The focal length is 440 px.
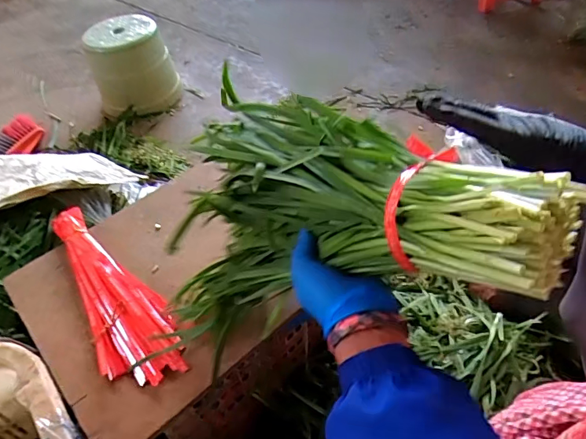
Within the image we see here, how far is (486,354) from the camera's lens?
0.622 meters

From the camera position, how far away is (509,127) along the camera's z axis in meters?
0.387

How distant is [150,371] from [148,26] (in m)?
1.179

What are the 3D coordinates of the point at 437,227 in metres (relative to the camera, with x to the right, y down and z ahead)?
(0.099, 0.006, 0.303)

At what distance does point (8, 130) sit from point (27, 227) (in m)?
0.788

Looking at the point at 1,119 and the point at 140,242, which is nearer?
the point at 140,242

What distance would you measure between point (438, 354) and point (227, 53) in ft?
4.745

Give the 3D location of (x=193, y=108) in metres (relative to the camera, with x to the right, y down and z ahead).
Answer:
(-0.340, -0.379, 1.507)

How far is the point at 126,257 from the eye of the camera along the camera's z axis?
674 millimetres

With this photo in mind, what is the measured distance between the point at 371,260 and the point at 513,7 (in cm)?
174.5

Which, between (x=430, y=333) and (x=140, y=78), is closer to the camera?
(x=430, y=333)

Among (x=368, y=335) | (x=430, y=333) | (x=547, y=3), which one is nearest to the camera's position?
(x=368, y=335)

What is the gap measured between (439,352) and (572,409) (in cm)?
21.9

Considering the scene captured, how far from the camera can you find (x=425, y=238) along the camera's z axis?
312mm

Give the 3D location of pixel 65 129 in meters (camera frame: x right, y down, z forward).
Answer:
(-0.733, -0.290, 1.419)

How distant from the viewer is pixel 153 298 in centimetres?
60.9

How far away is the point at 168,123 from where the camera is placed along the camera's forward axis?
1.466 m

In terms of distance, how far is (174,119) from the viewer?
1482 millimetres

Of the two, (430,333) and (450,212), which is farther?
(430,333)

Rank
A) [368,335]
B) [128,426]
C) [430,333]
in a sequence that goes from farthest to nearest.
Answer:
1. [430,333]
2. [128,426]
3. [368,335]

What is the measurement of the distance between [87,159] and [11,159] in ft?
0.443

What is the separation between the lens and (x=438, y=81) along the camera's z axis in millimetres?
1501

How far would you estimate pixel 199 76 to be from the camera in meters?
1.621
